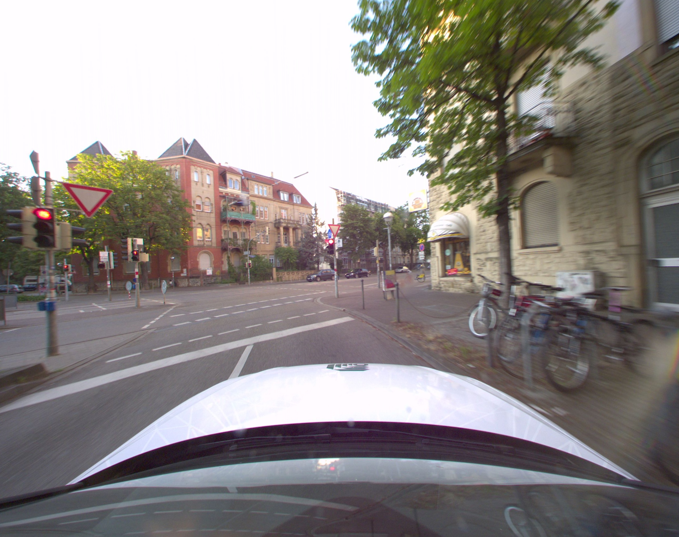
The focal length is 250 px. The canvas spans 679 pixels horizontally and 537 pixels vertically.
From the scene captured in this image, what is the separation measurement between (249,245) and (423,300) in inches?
1299

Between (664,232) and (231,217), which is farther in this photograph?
(231,217)

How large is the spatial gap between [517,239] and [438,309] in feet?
12.4

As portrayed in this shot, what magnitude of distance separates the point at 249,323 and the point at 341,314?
2.91 metres

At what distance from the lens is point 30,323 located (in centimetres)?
935

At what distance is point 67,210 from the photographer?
26.6m

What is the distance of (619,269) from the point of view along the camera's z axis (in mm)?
6014

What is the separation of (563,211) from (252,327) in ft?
30.4

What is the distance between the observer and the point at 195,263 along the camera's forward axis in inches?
1320

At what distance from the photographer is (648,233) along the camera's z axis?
567 cm

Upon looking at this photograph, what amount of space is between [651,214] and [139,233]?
3524 centimetres

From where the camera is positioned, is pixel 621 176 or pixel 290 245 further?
pixel 290 245

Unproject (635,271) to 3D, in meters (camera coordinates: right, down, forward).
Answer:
(6.58, 0.10, 5.74)

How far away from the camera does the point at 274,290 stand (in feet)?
68.2

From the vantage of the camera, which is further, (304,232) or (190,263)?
(304,232)

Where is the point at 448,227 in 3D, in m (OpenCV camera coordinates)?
(4.24, -1.60, 10.31)

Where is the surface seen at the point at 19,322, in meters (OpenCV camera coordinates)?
(-12.04, 2.05, 9.42)

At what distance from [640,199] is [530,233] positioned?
2684 millimetres

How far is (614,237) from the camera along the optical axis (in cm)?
608

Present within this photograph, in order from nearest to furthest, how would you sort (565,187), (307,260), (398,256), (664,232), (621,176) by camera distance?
(664,232), (621,176), (565,187), (307,260), (398,256)

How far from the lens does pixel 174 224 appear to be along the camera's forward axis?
91.8ft

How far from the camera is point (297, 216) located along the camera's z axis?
47641 mm

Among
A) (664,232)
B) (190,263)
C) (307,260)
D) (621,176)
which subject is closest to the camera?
(664,232)
